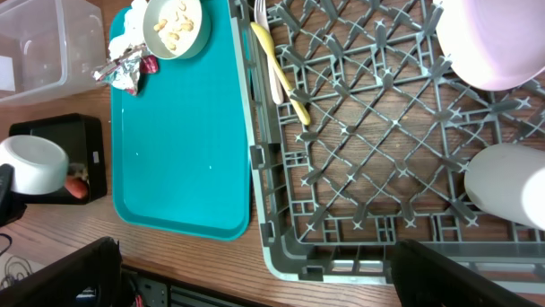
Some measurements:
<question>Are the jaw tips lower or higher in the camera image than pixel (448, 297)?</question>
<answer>higher</answer>
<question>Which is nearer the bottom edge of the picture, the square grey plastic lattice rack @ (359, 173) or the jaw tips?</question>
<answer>the jaw tips</answer>
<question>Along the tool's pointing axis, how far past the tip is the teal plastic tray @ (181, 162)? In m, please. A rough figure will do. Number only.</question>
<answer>0.39</answer>
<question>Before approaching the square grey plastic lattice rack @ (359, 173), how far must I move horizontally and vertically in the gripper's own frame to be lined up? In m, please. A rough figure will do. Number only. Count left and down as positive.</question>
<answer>[-0.14, +0.12]</answer>
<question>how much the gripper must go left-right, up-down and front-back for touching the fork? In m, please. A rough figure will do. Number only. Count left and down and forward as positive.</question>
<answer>[-0.01, -0.06, +0.37]</answer>
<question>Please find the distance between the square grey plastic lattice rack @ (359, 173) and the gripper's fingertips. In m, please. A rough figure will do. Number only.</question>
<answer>0.33</answer>
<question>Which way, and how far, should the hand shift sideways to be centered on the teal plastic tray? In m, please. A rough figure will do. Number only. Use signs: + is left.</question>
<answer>+0.14</answer>
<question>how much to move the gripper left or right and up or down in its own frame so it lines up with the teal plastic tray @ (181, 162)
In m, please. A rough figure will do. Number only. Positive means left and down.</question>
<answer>[+0.14, +0.17]</answer>
